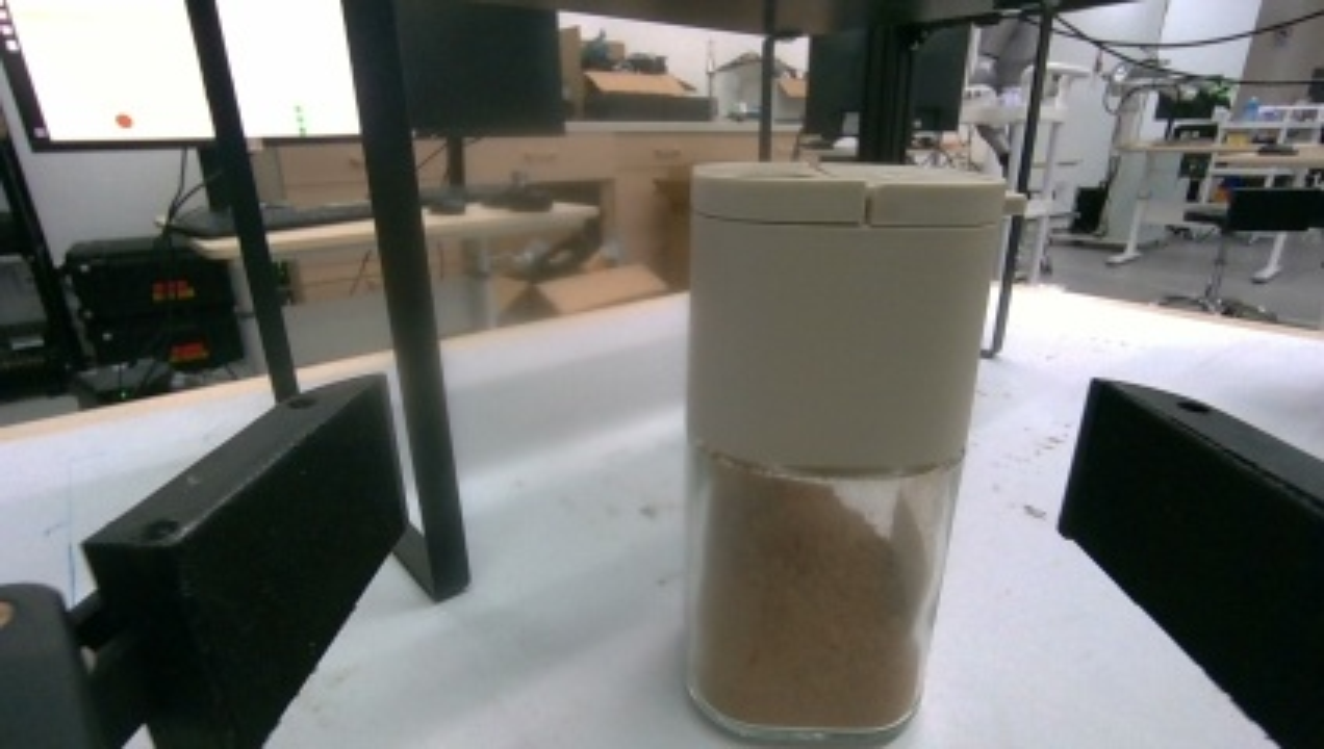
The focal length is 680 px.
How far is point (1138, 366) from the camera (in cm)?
41.2
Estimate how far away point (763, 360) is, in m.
0.126
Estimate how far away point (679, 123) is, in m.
3.010
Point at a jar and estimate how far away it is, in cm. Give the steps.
Pixel: (835, 454)
Endpoints: (687, 449), (962, 457)
Size in the image = √((962 - 687)² + (457 - 449)²) = 275 px
Actual size ≈ 5.5 cm
Depth = focal length × actual size / size in the image = 680 × 5.5 / 275 = 13.6 cm
